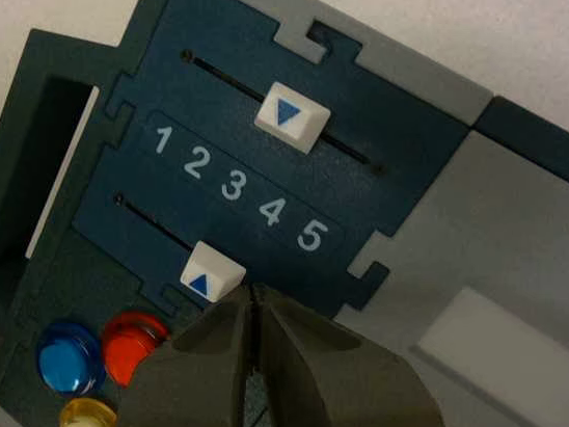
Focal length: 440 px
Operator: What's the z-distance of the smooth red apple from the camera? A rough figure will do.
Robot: No smooth red apple in view, so I can't say.
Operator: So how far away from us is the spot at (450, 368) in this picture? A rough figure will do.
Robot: 138 mm
